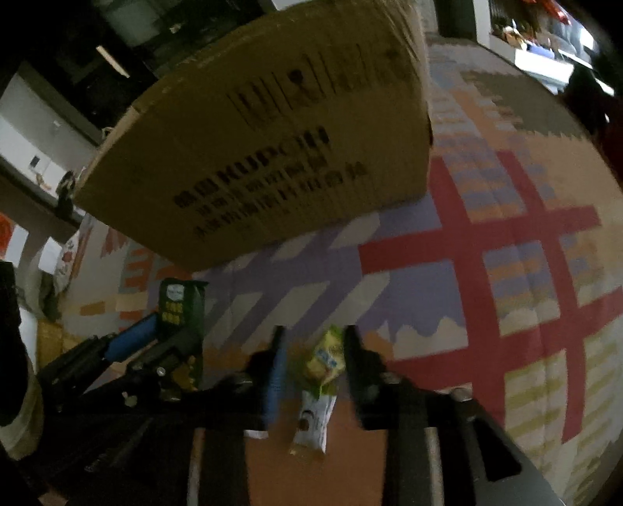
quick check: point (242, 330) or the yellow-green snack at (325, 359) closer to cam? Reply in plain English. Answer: The yellow-green snack at (325, 359) sits closer.
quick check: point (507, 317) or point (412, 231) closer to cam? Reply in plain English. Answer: Point (507, 317) sits closer.
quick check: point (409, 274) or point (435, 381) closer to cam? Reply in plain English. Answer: Point (435, 381) sits closer.
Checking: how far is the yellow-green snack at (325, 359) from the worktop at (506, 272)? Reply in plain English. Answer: I'd say 14.4 cm.
